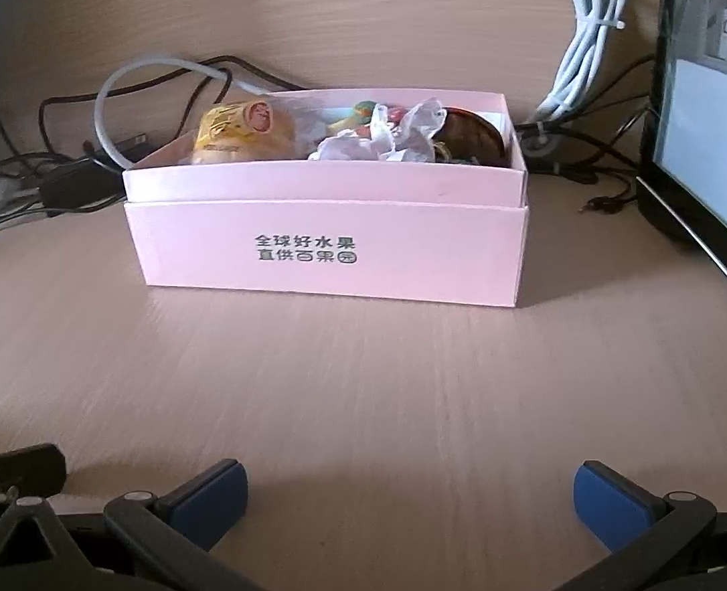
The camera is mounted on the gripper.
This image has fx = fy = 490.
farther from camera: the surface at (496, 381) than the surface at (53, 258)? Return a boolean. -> false
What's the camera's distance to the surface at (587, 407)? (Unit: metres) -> 0.170
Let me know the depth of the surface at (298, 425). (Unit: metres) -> 0.171
